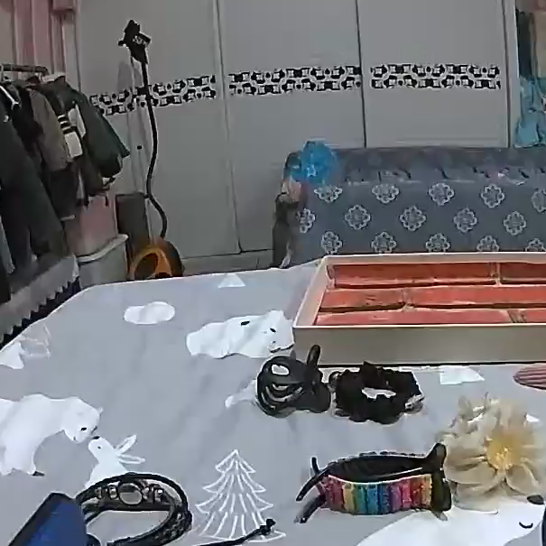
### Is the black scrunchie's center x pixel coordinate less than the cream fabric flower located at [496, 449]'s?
Yes.

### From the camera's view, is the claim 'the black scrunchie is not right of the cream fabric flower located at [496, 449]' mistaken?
No.

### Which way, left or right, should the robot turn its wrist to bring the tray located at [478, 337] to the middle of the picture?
Right.

